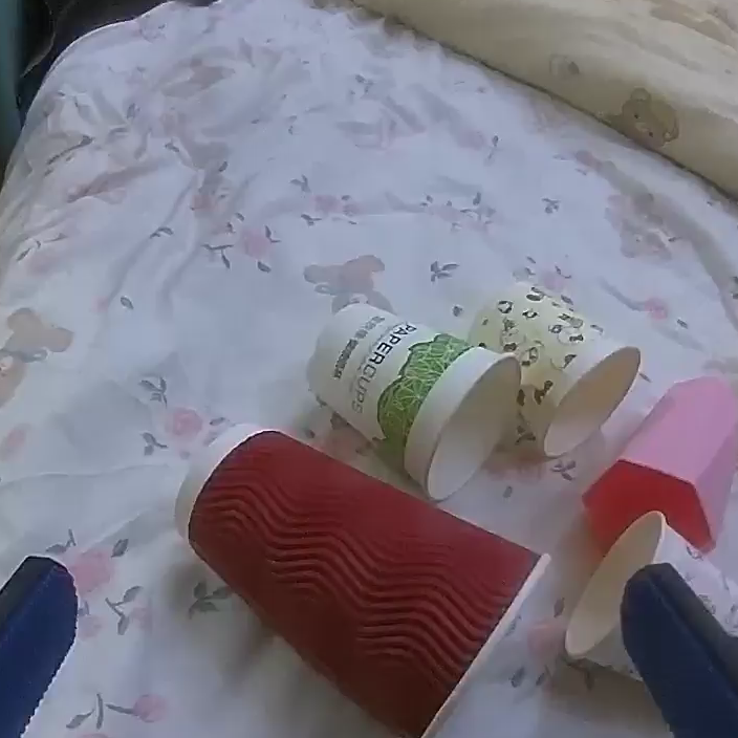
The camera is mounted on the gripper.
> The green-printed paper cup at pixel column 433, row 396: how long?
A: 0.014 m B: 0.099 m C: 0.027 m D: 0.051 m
B
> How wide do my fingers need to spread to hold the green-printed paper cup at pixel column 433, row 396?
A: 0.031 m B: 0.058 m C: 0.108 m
B
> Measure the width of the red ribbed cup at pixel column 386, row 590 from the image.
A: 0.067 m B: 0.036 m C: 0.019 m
A
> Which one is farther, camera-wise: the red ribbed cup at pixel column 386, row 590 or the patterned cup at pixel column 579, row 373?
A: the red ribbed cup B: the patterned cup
B
